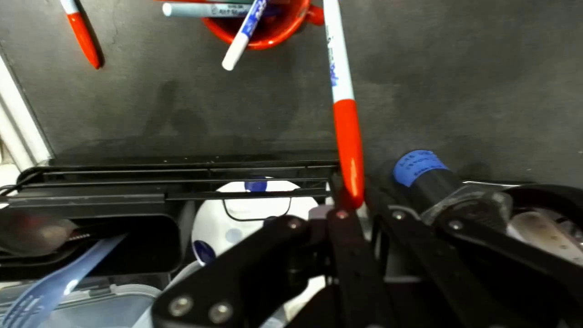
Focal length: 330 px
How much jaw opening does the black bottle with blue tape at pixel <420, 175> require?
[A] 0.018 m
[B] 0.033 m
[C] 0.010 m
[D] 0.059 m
D

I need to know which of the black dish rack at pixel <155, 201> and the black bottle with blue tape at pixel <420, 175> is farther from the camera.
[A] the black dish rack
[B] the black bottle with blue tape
B

